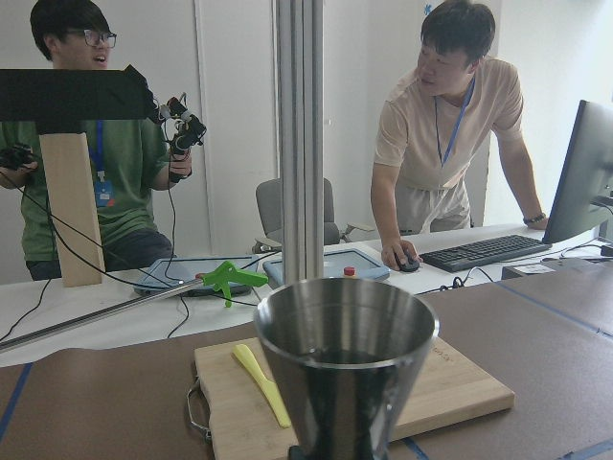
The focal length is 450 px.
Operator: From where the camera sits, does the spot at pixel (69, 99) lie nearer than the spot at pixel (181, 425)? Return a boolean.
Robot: false
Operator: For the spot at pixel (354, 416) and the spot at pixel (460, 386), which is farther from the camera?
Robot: spot at pixel (460, 386)
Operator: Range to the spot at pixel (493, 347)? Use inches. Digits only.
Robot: 24.8
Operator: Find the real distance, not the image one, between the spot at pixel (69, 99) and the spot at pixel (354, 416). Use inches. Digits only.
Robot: 46.3
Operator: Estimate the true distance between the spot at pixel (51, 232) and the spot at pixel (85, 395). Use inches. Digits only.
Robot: 41.4
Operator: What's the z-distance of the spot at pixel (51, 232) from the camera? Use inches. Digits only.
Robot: 55.6
